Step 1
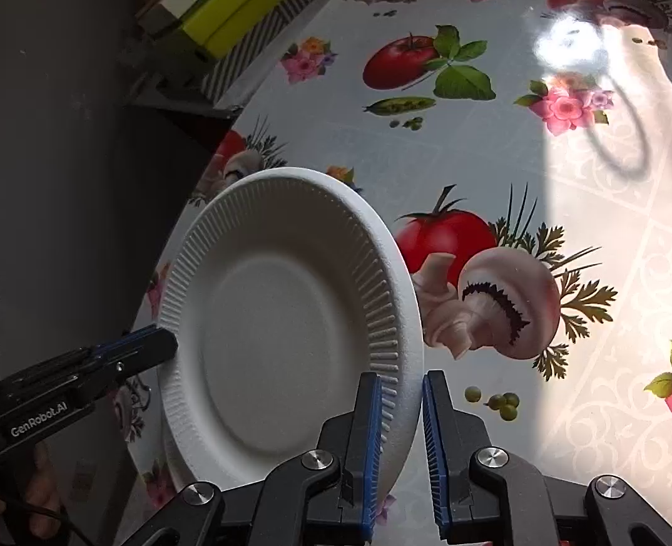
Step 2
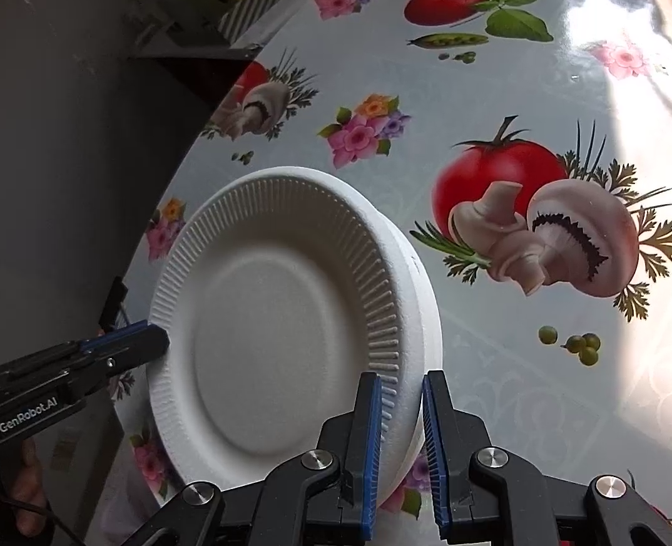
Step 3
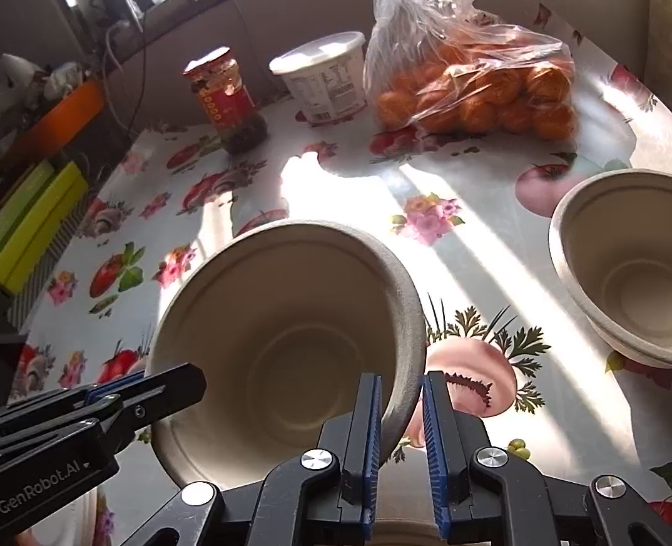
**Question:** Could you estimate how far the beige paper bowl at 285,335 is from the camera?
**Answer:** Looks like 20.0 cm.

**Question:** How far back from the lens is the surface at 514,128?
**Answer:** Its depth is about 30.2 cm.

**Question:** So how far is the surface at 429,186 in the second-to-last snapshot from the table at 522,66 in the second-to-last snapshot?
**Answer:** Roughly 9.7 cm.

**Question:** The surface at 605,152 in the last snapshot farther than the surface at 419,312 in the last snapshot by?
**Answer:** It's 12.3 cm deeper.

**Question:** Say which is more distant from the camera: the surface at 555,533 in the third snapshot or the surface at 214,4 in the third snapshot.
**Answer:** The surface at 214,4 in the third snapshot, I'd say.

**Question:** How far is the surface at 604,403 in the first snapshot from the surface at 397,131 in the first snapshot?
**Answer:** That's roughly 20.5 cm.

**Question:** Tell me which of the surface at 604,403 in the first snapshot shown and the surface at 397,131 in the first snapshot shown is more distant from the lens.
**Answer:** Probably the surface at 397,131 in the first snapshot shown.

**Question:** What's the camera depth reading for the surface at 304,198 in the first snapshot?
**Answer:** Approximately 16.5 cm.

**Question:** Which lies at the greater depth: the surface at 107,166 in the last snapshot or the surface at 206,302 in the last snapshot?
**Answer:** The surface at 107,166 in the last snapshot.

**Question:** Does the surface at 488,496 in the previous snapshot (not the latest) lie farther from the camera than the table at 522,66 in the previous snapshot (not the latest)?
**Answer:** no

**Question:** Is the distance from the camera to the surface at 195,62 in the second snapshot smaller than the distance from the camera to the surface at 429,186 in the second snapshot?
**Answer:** no

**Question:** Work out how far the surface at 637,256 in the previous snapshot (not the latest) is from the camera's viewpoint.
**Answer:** Maybe 12.0 cm.

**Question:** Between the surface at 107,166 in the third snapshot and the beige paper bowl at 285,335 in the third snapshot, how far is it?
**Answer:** Looks like 77.4 cm.

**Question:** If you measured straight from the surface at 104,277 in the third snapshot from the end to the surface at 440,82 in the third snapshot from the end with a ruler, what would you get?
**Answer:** The distance is about 108.5 cm.

